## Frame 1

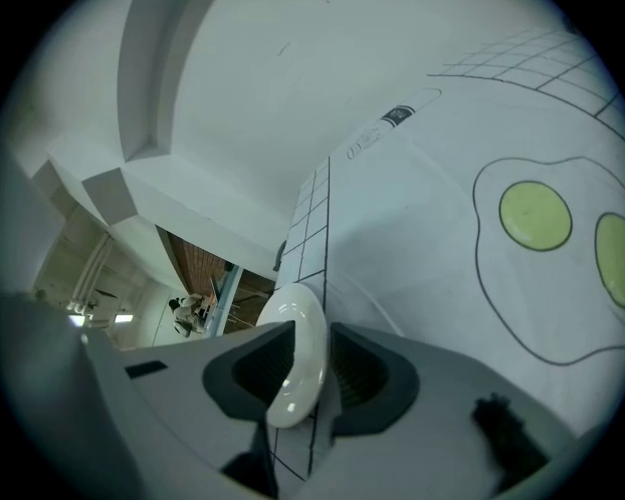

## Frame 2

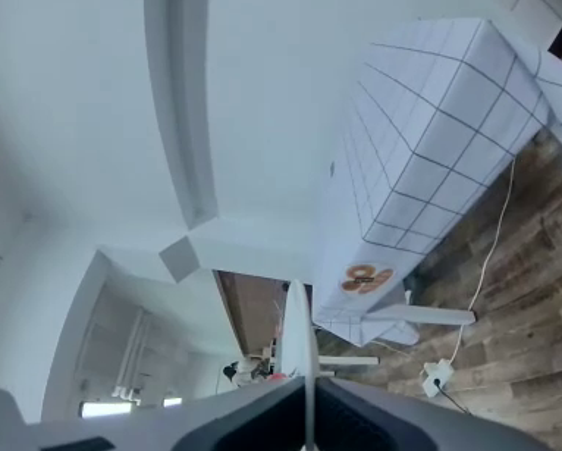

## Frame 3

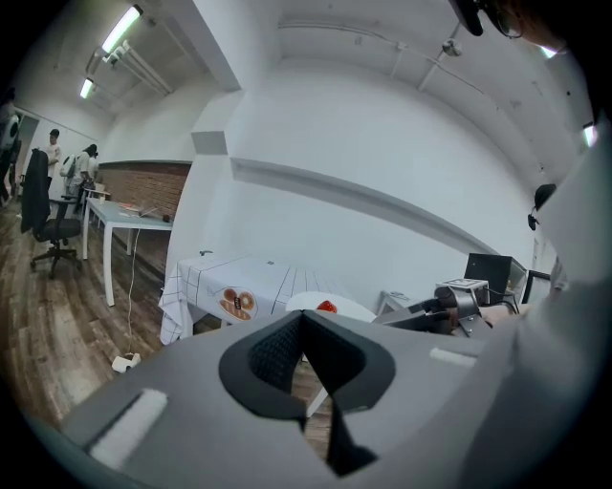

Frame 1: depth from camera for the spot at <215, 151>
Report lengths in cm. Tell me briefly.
Estimated at 48.1 cm.
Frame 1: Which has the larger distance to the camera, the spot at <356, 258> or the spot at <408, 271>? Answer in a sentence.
I'd go with the spot at <356, 258>.
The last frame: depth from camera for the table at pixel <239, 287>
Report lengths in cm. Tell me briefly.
46.3 cm, roughly.
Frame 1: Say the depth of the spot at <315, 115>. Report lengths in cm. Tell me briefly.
Estimated at 36.5 cm.
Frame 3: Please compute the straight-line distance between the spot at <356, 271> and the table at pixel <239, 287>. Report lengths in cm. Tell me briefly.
roughly 91.9 cm
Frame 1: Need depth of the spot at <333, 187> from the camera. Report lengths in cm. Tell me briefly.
About 24.4 cm.
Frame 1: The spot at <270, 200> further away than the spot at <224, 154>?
yes
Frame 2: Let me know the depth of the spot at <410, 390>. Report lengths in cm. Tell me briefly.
Estimated at 98.2 cm.
